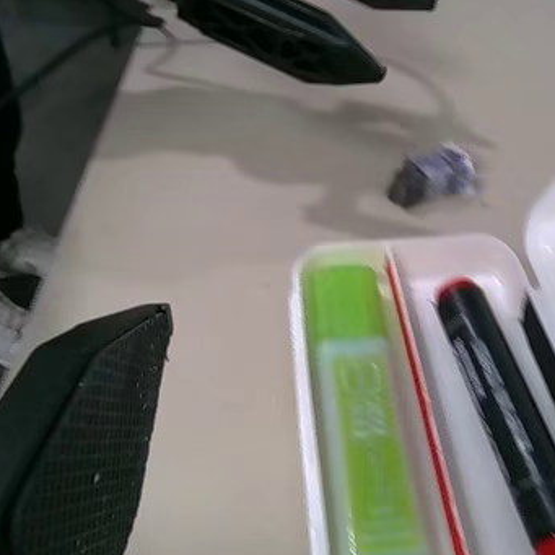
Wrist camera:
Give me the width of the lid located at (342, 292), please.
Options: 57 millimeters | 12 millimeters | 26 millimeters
26 millimeters

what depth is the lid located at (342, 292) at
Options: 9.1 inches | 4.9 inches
9.1 inches

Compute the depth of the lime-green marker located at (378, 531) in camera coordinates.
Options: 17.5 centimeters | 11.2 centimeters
17.5 centimeters

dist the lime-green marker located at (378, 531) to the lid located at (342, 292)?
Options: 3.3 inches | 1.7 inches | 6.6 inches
3.3 inches

